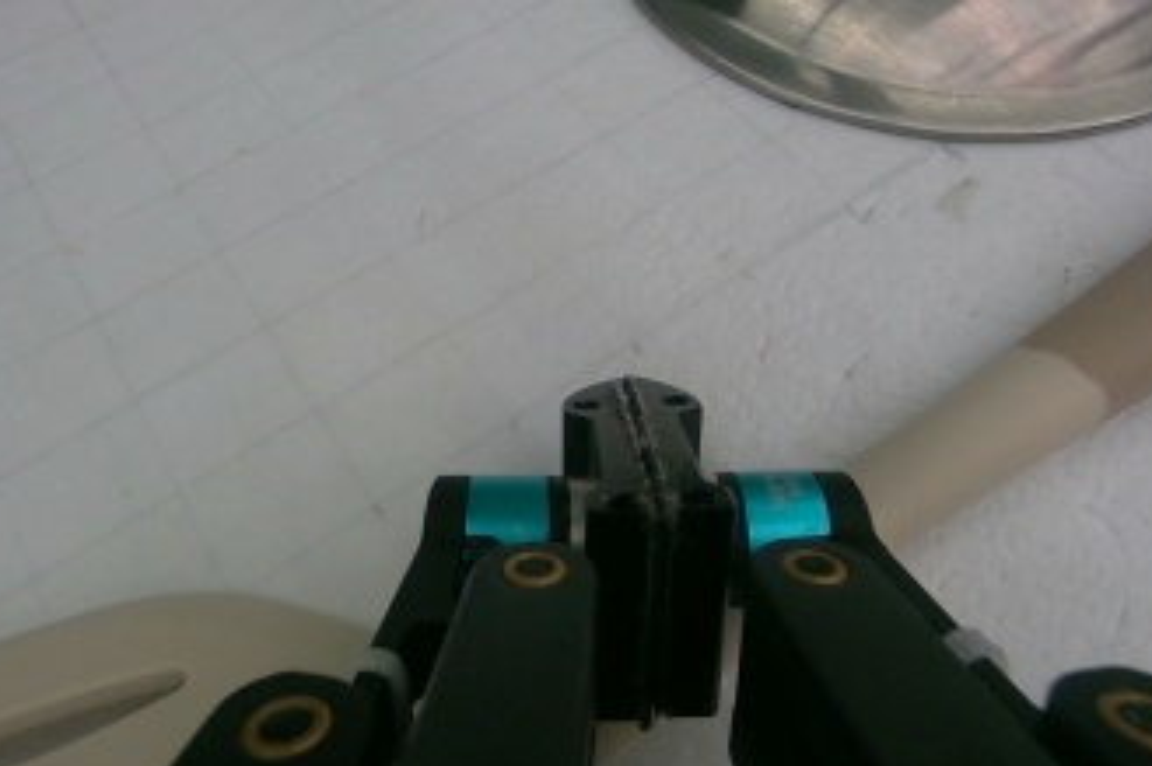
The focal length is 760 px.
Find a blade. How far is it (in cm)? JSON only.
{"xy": [15, 697], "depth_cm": 8.7}
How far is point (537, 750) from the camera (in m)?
0.048
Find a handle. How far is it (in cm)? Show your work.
Location: (1136, 299)
Endpoints: (1062, 312), (1129, 406)
Apparent size = √((1129 − 1062)² + (406 − 312)²) = 115 px
Real size ≈ 1.6 cm
Depth = focal length × real size / apparent size = 760 × 1.6 / 115 = 10.6 cm
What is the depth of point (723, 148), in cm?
13.9
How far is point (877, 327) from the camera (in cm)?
12.1
